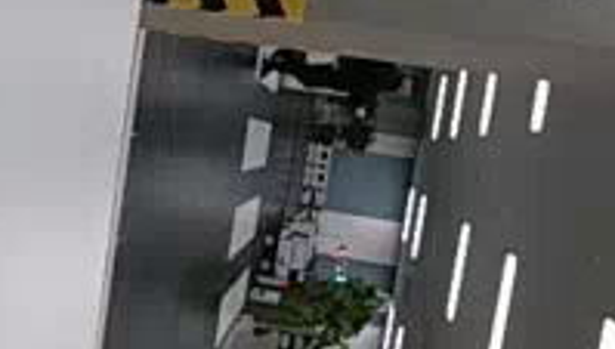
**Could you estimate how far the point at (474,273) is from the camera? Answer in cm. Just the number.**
787.1

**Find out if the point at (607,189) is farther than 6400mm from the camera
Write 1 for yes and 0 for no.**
0

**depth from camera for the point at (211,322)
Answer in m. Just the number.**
6.326

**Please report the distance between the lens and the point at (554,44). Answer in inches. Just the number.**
81.7

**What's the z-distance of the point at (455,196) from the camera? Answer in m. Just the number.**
9.679

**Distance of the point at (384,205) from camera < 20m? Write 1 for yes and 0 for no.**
1

